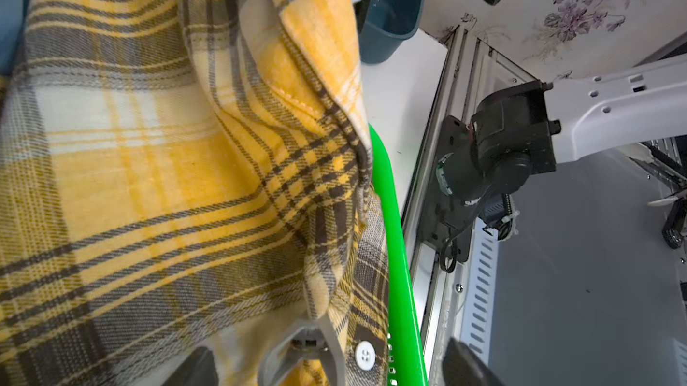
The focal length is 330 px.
how far is the white button near (365,354) off the gripper centerline, left or right (centimetres)? -> right 1.7 cm
How much further along its pointing direction must the tool tip go to reach the level of the white button near (365,354) (centimetres)? -> about 5.2 cm
